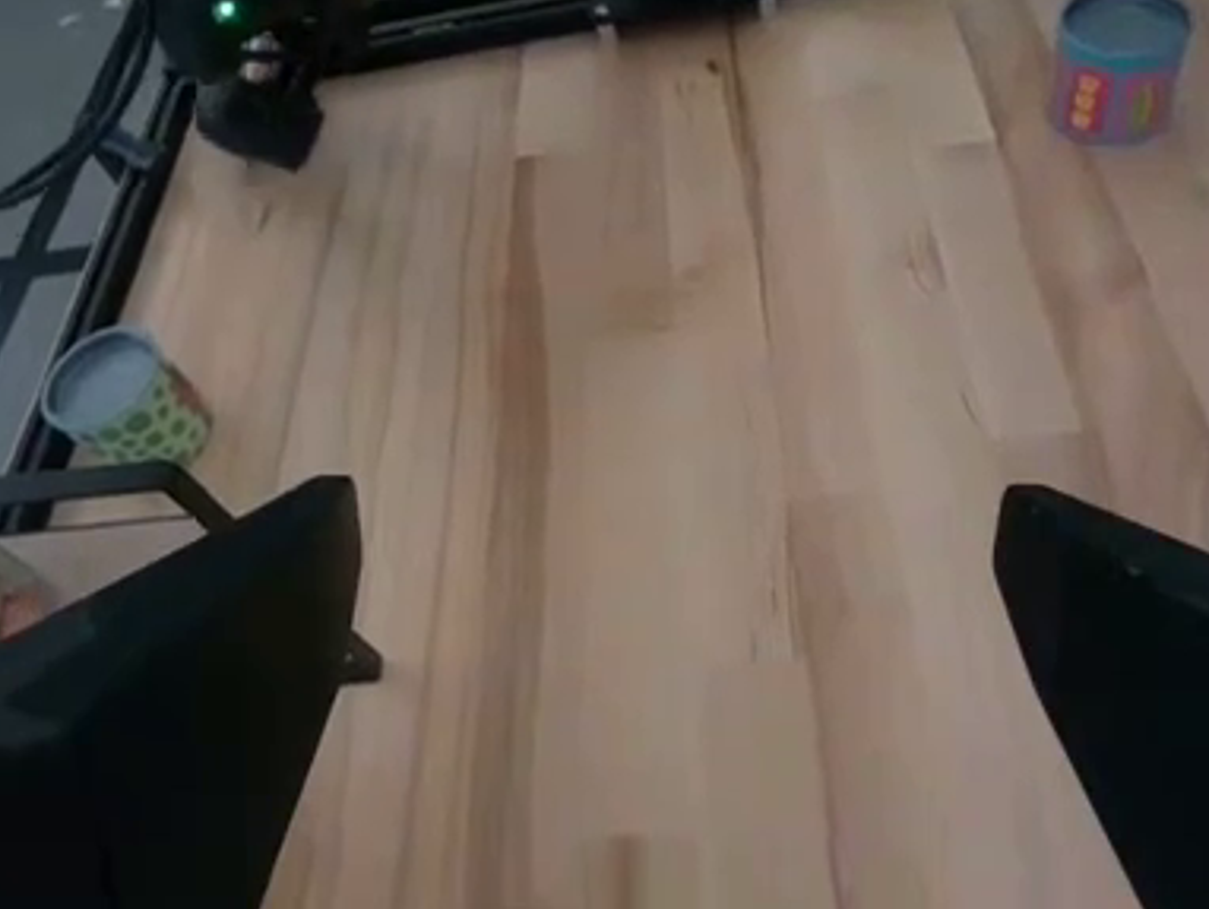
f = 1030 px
(1) In a left-right flipped copy of this picture, which side would the teal carrot can at pixel <118, 400> be on relative to the blue can at pixel <1125, 20>, left or right?
A: right B: left
Solution: A: right
(2) Scanning the image from left to right, is the teal carrot can at pixel <118, 400> passed before the blue can at pixel <1125, 20>?
A: yes B: no
Solution: A: yes
